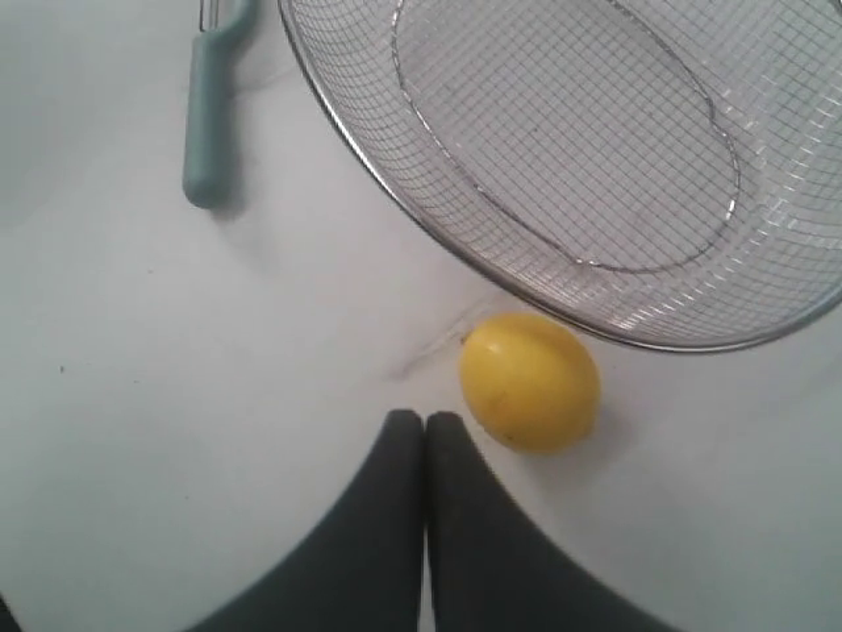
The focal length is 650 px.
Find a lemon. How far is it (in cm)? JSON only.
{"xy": [530, 378], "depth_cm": 27.1}
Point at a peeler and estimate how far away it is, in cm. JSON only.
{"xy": [208, 145], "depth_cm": 34.4}
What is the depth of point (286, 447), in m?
0.33
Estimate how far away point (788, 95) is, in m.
0.32
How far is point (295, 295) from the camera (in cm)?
34.1
